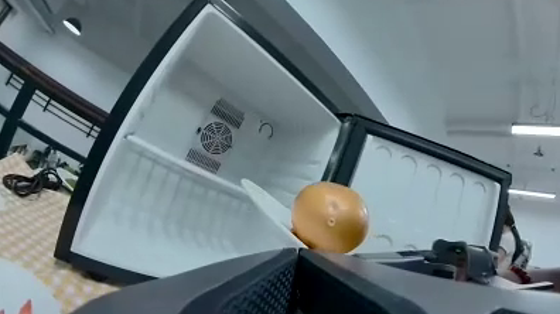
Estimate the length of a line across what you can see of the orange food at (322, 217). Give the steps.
Physical size ~ 7.8 cm
Edges: (292, 217), (368, 217)
Apparent size = 368 - 292 = 76 px
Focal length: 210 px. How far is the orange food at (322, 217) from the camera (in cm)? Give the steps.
Distance = focal length * physical size / apparent size = 210 * 7.8 / 76 = 21.6 cm
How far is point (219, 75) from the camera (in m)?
0.493
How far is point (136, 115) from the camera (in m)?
0.268
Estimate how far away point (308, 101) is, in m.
0.469
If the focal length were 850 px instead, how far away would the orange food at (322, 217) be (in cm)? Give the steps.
Distance = focal length * physical size / apparent size = 850 * 7.8 / 76 = 87.2 cm
